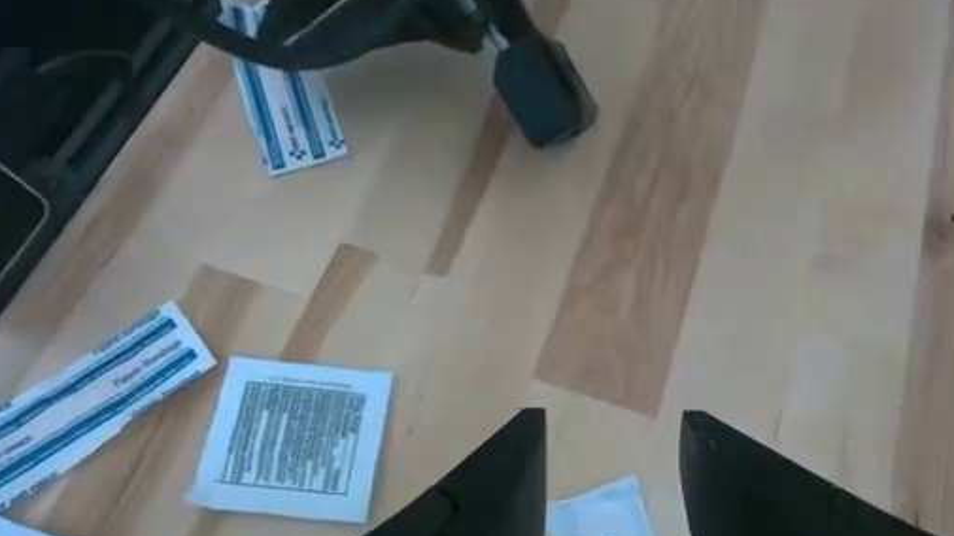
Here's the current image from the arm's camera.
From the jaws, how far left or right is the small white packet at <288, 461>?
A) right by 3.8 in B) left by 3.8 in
B) left by 3.8 in
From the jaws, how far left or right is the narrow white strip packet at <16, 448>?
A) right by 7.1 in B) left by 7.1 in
B) left by 7.1 in
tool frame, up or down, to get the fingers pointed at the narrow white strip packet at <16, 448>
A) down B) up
A) down
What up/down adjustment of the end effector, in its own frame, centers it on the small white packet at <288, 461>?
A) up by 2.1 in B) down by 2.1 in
B) down by 2.1 in
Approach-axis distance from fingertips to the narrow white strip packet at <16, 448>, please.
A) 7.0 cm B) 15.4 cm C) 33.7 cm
A) 7.0 cm
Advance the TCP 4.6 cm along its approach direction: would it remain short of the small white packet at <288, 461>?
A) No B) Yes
B) Yes
